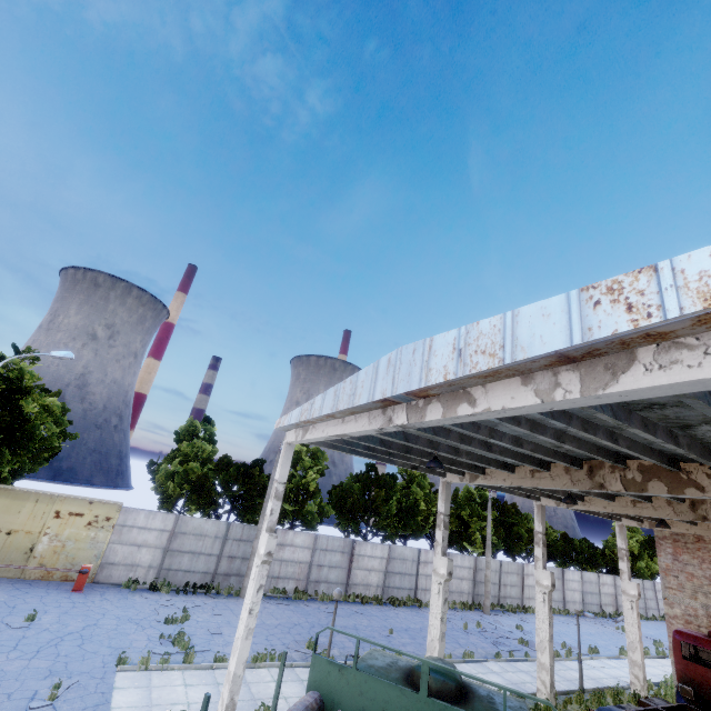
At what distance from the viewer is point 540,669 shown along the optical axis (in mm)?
14758

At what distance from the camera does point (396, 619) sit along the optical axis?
72.5 feet

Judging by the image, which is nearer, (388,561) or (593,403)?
(593,403)

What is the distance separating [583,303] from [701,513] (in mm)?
14004

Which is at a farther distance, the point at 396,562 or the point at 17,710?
the point at 396,562

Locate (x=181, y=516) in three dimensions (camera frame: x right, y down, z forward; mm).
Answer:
(-10232, 9448, 20922)

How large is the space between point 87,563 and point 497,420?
22.4m

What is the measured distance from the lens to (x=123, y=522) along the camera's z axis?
64.5 feet

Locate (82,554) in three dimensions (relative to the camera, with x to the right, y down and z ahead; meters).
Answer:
(-14.22, 10.39, 18.53)

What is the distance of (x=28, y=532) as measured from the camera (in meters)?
17.8

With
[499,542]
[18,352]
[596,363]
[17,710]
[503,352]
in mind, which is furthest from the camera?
[499,542]

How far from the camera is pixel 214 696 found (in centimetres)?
1095

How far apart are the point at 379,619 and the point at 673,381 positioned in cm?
2421

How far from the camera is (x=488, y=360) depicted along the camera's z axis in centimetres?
458

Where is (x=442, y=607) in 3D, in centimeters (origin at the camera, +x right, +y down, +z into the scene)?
(315, 908, 1283)

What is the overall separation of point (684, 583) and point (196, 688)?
22.1m

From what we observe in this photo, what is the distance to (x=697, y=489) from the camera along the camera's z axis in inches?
314

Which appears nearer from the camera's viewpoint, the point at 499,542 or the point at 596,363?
the point at 596,363

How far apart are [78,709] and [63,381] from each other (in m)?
81.1

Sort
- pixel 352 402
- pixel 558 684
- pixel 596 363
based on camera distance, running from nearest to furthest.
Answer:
pixel 596 363 → pixel 352 402 → pixel 558 684

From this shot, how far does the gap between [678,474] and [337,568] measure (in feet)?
72.6

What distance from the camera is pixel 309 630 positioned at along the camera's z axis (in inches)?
695

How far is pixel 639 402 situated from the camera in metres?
5.50
